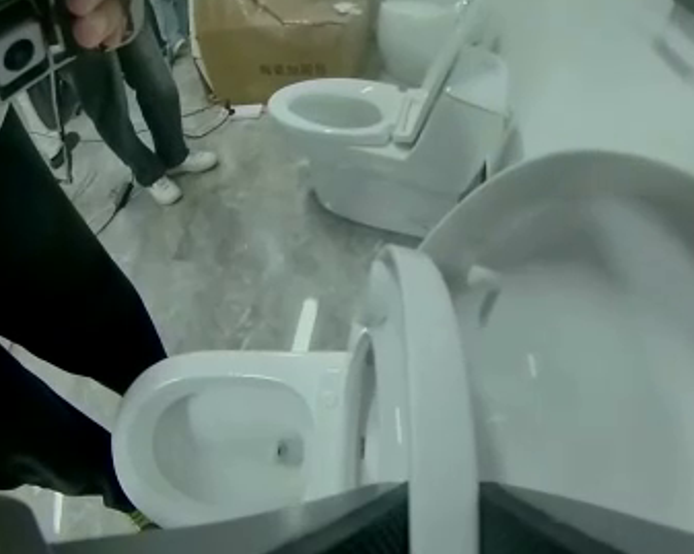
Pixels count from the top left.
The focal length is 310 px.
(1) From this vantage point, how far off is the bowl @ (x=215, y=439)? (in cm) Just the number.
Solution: 67.0
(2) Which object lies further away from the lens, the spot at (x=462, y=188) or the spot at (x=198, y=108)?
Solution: spot at (x=198, y=108)
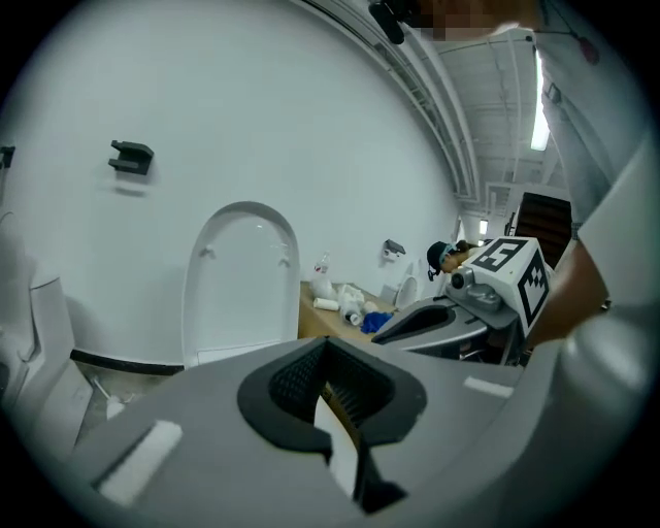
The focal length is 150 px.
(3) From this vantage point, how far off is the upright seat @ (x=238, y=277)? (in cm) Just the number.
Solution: 45.4
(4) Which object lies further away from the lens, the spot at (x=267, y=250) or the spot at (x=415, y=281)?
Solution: spot at (x=415, y=281)
